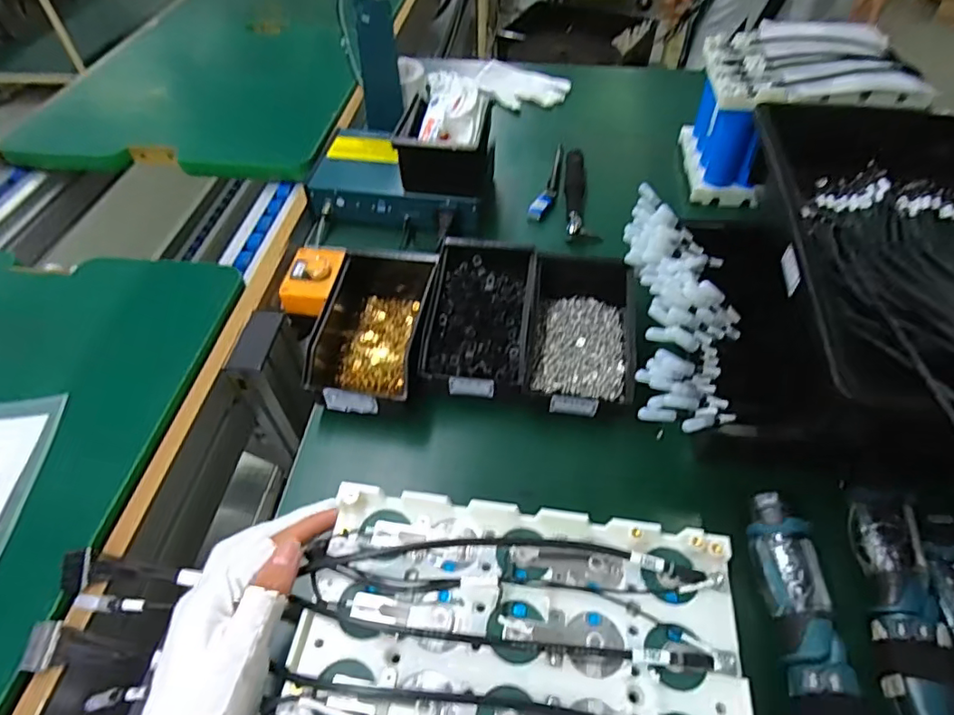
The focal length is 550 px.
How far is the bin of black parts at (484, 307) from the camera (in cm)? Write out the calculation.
Edges: (490, 242), (471, 387)
Real size: about 15.3 cm
Size in the image = sqrt((490 - 471)^2 + (387 - 242)^2) = 146 px
Depth = focal length * real size / size in the image = 550 * 15.3 / 146 = 57.6 cm
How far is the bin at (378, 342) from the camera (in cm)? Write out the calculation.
Edges: (386, 253), (351, 411)
Real size: about 17.4 cm
Size in the image = sqrt((386 - 351)^2 + (411 - 253)^2) = 162 px
Depth = focal length * real size / size in the image = 550 * 17.4 / 162 = 59.1 cm
